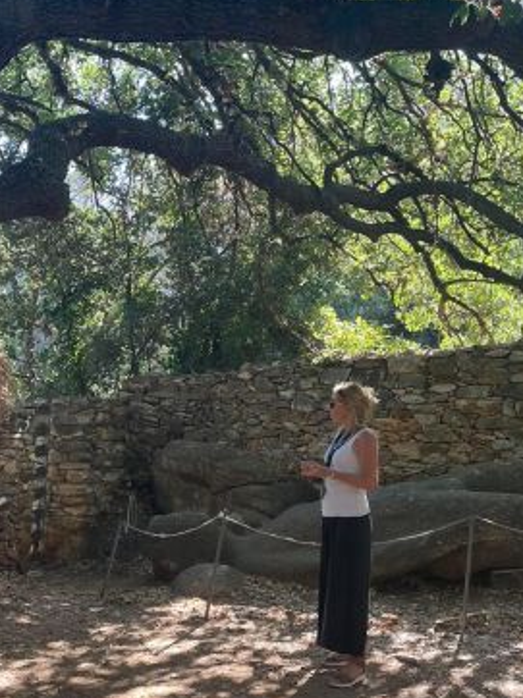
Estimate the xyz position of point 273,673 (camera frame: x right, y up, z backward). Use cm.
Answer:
(6, -183, -599)

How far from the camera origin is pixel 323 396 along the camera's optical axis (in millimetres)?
11891

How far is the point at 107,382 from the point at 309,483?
435cm

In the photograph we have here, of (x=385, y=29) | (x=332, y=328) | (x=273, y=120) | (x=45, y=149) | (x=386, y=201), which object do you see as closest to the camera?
(x=385, y=29)

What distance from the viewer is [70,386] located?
1453 cm

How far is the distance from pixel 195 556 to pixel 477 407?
337cm

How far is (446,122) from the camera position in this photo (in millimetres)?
13030

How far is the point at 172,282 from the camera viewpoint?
1425cm

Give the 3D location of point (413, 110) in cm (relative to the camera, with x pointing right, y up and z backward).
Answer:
(155, 244, -1099)

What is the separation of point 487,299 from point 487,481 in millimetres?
5589

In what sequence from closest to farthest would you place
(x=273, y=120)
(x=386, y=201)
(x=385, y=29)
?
(x=385, y=29) → (x=386, y=201) → (x=273, y=120)

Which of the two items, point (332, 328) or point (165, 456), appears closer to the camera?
point (165, 456)

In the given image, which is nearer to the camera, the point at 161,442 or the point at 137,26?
the point at 137,26

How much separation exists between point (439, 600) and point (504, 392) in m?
2.78

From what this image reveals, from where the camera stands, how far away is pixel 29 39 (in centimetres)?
759

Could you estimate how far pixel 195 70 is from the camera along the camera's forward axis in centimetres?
1020

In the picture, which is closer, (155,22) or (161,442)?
(155,22)

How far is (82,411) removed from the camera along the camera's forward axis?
1196 centimetres

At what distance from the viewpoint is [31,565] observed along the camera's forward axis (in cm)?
1091

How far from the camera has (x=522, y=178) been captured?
459 inches

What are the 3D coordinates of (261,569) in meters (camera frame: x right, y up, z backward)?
(0.00, -2.03, -9.78)

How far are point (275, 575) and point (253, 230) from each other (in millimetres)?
5307

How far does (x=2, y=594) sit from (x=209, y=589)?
180cm
